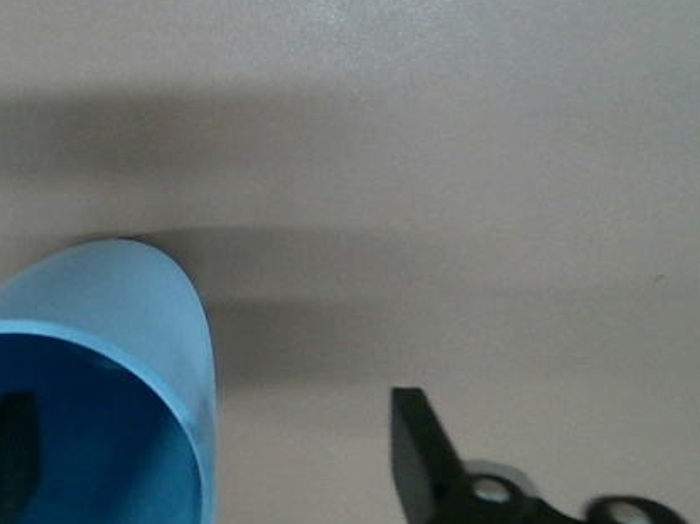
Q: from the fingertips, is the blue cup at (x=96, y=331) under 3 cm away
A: No.
